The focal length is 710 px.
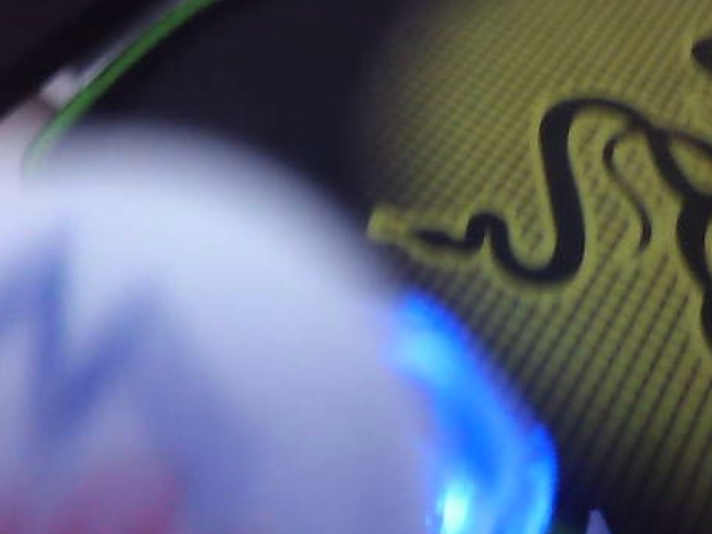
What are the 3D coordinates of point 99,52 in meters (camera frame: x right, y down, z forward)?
(-0.068, -0.057, 0.191)

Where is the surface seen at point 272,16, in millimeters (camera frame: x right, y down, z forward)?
(-25, -75, 212)

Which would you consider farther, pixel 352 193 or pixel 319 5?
pixel 319 5

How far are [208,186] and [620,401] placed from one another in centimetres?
10.8

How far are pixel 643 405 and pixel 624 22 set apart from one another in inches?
4.82

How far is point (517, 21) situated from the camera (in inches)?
8.34

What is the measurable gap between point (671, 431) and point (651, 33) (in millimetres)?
123

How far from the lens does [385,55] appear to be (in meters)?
0.204

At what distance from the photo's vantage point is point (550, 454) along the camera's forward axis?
14.5 centimetres

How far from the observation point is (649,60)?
8.00 inches

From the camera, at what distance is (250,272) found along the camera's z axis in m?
0.167

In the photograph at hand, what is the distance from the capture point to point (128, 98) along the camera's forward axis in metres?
0.194

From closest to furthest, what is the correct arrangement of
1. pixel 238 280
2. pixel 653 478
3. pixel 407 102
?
pixel 653 478
pixel 238 280
pixel 407 102

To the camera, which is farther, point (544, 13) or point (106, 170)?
point (544, 13)

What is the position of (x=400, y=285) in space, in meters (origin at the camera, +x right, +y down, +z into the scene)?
(0.010, 0.004, 0.165)

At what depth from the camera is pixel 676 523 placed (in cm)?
13.7

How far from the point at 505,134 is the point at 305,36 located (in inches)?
2.62

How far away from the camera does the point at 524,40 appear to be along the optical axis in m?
0.208

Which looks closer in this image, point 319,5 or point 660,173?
point 660,173

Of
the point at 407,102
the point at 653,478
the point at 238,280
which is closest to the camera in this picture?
the point at 653,478

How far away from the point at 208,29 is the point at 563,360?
0.137 metres

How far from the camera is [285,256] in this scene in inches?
6.64
